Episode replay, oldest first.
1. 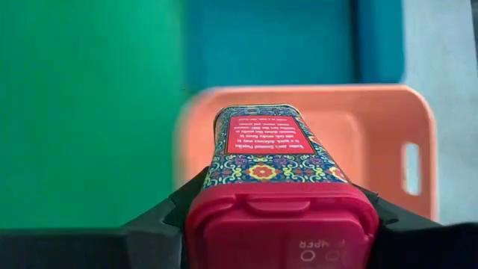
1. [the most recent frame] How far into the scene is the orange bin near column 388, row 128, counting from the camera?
230 mm
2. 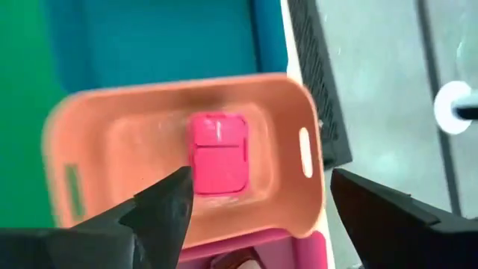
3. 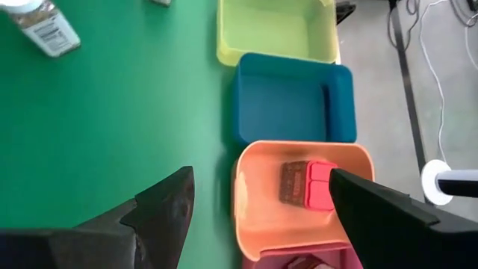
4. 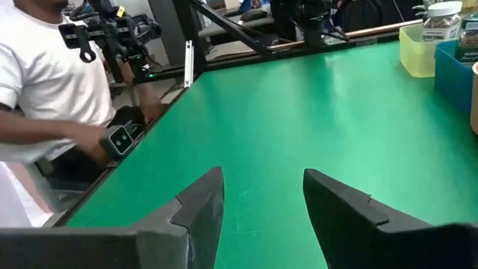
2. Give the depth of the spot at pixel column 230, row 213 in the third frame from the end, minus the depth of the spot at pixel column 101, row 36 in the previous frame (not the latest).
-67 mm
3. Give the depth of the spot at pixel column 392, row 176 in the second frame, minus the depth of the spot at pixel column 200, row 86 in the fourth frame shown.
677 mm
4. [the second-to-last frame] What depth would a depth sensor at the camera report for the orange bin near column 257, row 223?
364 mm
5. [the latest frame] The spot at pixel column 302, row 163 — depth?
333 mm
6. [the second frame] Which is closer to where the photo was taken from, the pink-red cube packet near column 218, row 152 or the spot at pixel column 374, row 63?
The pink-red cube packet near column 218, row 152
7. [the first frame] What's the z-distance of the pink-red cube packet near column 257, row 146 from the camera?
79 mm
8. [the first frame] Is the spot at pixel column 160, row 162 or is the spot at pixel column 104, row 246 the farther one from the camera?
The spot at pixel column 160, row 162
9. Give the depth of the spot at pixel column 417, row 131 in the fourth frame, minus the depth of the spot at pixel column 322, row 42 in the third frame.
-75 mm
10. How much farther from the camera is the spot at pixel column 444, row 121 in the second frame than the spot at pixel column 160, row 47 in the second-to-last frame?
1078 mm
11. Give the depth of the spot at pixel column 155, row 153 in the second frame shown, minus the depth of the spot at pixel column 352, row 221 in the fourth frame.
185 mm
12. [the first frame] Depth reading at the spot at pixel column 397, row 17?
212 mm
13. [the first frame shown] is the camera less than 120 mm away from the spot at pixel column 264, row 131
Yes
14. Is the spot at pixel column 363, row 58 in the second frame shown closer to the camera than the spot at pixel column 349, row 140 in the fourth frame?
No
